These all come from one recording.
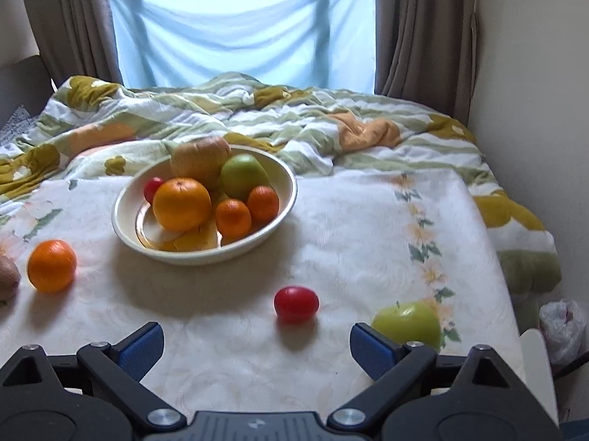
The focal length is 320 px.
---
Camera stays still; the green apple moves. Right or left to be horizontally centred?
Left
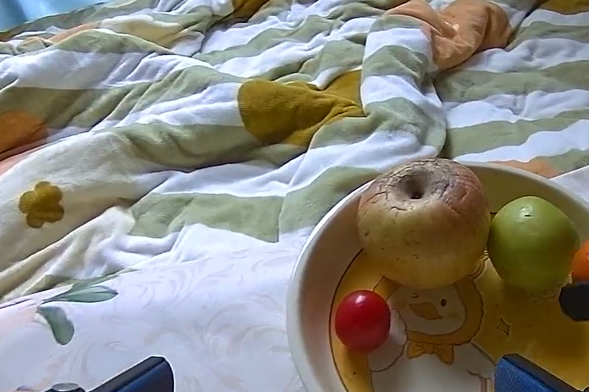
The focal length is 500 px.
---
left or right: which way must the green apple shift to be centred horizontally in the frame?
Left
